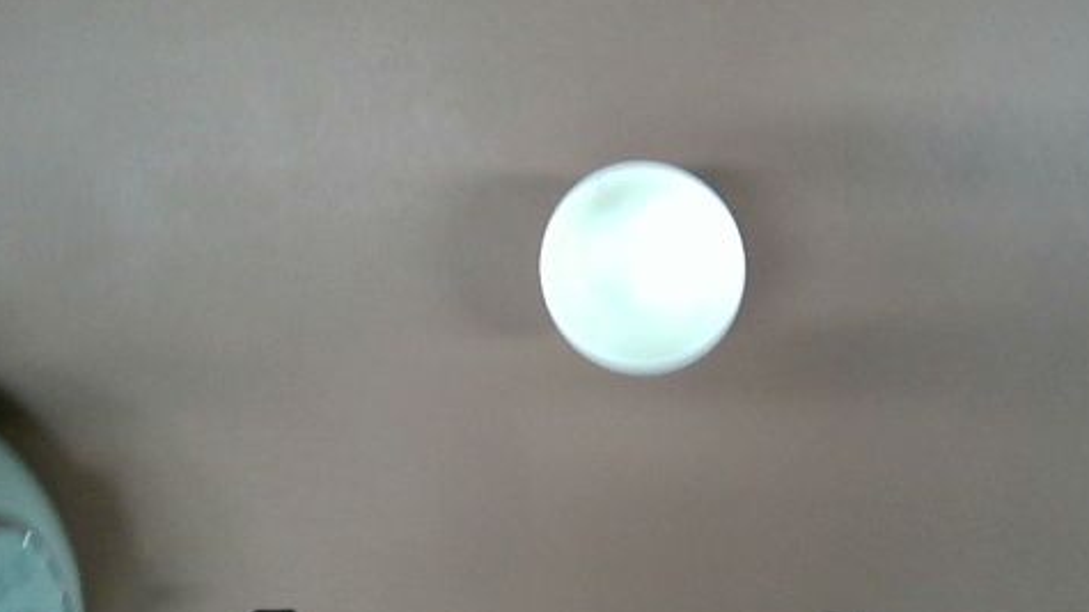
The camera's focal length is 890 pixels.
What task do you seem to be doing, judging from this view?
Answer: Possibly approaching a round white object
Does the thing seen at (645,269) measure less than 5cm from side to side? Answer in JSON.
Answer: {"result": false}
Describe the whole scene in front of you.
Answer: The view looks down on a plain brownish-grey surface with soft shadows and a slightly blurry look. A round white object, so bright that its details are washed out, stands on it right of centre. Part of a curved, pale greenish-grey object shows in the lower left corner, and a tiny dark shape touches the bottom edge.
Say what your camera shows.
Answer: A bright white round object sits on a plain brownish-grey surface, with part of a pale greenish-grey object showing at the edge of the view.
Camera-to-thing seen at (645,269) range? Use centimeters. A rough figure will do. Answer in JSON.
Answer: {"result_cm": 35}
